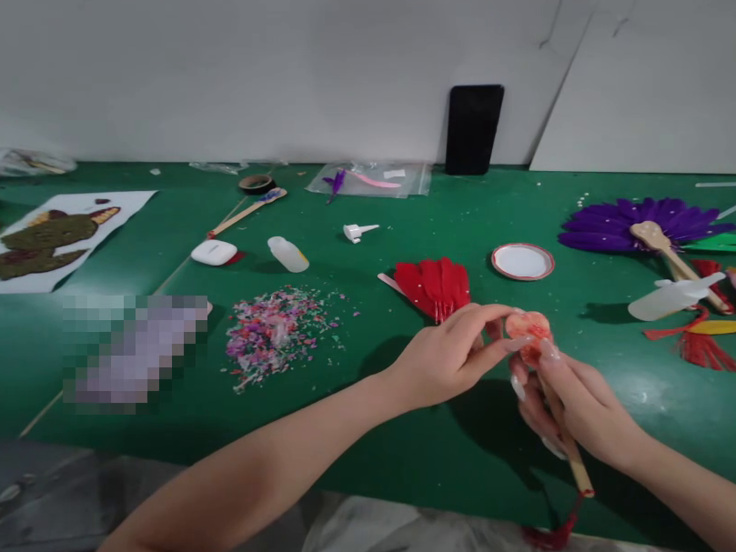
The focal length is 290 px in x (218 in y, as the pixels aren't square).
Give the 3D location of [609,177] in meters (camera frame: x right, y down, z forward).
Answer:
(0.407, -0.219, 0.426)

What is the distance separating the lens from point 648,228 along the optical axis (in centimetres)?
30.8

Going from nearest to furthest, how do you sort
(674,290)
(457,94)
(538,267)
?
(674,290)
(538,267)
(457,94)

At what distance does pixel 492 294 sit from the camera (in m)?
0.322

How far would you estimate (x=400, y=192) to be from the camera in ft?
1.584

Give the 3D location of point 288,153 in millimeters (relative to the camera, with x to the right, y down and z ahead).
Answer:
(-148, -314, 574)

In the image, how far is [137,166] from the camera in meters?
0.685

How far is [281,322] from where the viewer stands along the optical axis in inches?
13.45

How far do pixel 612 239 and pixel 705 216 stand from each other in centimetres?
12.7

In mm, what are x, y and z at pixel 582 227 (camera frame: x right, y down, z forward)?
(293, -88, 355)

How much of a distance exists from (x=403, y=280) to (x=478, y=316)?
0.143 meters

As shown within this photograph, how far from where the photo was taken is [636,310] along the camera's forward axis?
0.269 m

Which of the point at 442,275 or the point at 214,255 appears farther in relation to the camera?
the point at 214,255

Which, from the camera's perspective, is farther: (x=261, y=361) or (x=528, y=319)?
(x=261, y=361)

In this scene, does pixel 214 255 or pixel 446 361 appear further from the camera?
pixel 214 255

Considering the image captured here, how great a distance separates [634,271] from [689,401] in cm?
18.6

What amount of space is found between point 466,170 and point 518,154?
9.4 centimetres

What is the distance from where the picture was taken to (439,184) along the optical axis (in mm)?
488

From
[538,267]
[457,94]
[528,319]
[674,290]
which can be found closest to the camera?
[528,319]

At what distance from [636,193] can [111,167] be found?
103.2 centimetres

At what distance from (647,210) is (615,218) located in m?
0.043

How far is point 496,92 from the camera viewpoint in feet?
1.221

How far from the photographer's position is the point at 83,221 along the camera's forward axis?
0.566 metres
